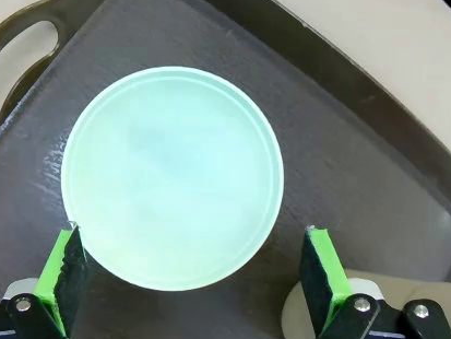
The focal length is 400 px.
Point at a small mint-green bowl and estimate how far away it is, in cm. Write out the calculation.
Pixel: (215, 179)
Edges: (93, 99), (251, 257)
Span in the image = √((251 − 93)² + (257 − 99)²) = 223 px
True span ≈ 11.2 cm
Depth = focal length × true span ÷ span in the image = 400 × 11.2 ÷ 223 = 20.1 cm
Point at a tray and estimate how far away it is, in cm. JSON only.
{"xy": [152, 2], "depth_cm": 26.4}
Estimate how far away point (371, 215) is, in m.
0.260
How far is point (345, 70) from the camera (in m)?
0.254
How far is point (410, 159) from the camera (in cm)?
27.0
